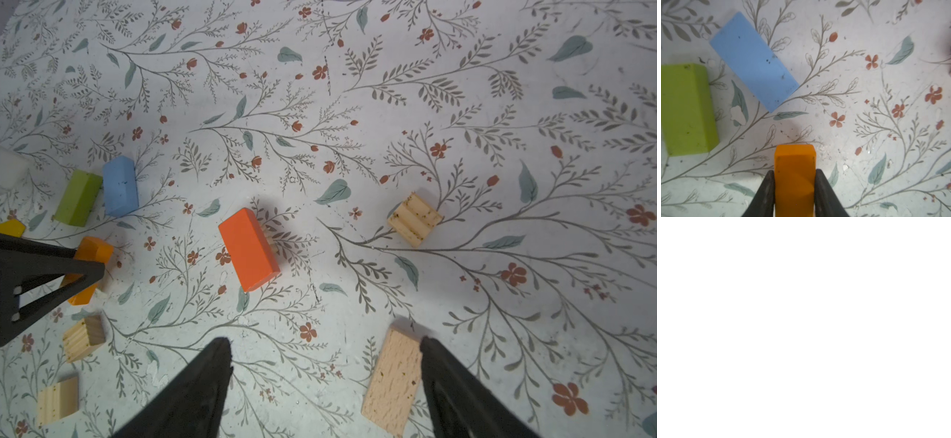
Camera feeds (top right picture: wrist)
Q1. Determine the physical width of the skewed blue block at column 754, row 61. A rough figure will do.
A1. ~1 inch

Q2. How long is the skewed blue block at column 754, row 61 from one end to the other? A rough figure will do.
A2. ~3 inches

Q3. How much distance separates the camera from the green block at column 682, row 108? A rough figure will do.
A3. ~3 inches

